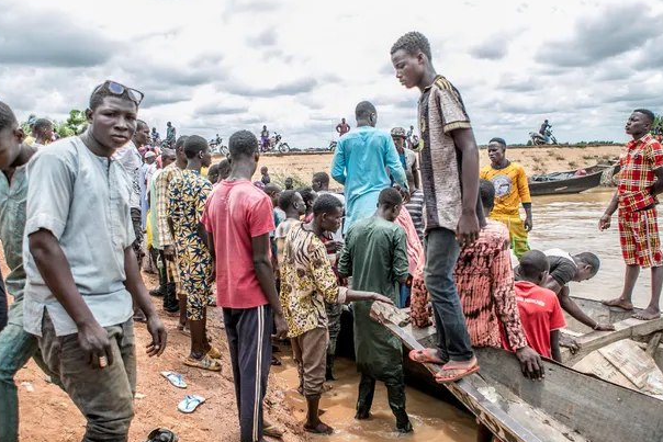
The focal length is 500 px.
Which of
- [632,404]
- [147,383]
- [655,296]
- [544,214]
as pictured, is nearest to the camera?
[632,404]

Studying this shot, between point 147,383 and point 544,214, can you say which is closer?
point 147,383

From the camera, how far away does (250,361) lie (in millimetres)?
3252

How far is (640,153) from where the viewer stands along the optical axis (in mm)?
5139

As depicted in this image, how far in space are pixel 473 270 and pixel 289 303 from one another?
1.54 meters

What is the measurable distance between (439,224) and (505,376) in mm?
1339

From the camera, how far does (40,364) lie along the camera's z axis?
7.77 feet

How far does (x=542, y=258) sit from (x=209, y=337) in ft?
12.1

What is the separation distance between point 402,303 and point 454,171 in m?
2.78

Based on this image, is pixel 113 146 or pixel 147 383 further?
pixel 147 383

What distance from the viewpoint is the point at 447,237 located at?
9.34 feet

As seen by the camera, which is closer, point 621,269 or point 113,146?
point 113,146

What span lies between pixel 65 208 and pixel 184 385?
2589mm

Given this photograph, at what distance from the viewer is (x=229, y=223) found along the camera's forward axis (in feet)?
10.6

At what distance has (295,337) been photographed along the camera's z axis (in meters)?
4.13

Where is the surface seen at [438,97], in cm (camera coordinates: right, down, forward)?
(58, -68, 277)

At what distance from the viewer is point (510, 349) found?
3.33m

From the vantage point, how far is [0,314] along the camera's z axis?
2.78 m

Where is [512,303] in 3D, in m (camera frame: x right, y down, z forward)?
(1.12, 0.51, 3.16)

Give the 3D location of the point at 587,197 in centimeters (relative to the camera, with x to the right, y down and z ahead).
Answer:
(1301, -117, 2602)

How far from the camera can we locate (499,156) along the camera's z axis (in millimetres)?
6130

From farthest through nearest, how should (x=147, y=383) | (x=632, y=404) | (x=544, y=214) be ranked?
(x=544, y=214)
(x=147, y=383)
(x=632, y=404)

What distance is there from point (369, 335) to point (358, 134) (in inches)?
79.0
